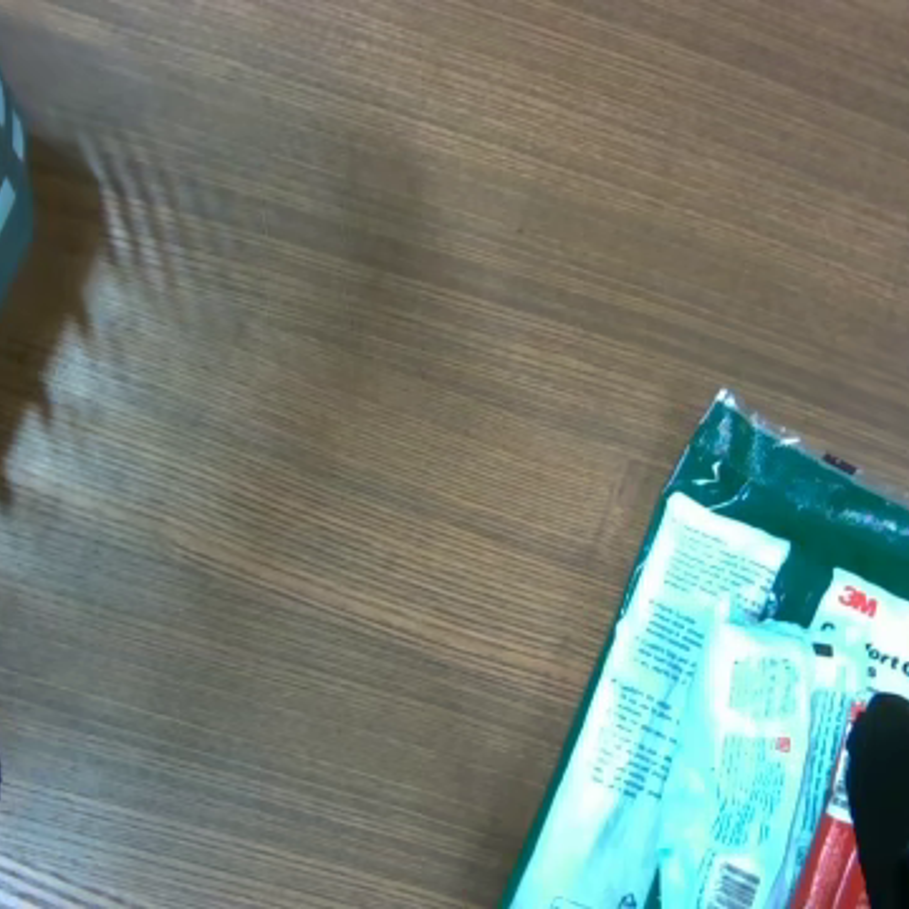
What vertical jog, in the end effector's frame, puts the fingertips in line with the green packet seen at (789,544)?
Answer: It's 10.2 cm down.
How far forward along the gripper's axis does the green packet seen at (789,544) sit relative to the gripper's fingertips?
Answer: That'd be 20.5 cm.
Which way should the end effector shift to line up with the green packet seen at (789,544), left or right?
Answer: Right!
